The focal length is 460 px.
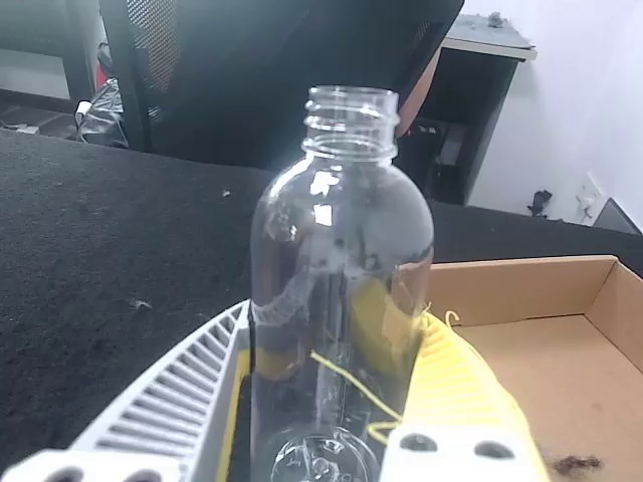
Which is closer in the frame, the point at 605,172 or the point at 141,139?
the point at 141,139

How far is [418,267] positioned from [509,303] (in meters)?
0.24

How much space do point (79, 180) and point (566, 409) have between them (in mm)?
402

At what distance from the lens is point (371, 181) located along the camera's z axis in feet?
0.32

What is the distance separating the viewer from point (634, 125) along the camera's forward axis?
1347mm

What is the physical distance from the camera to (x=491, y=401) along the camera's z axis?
8.7cm

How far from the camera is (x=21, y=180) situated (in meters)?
0.39

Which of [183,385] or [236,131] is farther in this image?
[236,131]

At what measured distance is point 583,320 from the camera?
1.066ft

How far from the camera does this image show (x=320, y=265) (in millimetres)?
94

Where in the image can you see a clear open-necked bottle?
[343,291]

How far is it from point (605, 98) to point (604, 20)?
23.7cm

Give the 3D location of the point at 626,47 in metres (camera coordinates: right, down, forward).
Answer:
(0.940, -0.556, 1.350)

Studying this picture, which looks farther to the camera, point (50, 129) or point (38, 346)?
point (50, 129)

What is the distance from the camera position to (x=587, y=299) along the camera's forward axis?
32.1 centimetres

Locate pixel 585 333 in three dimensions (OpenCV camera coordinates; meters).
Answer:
(0.188, 0.068, 0.314)

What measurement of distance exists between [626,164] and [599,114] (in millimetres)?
197

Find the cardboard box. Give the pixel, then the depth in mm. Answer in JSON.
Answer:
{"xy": [542, 301], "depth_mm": 312}

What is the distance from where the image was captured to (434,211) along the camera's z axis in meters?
0.43
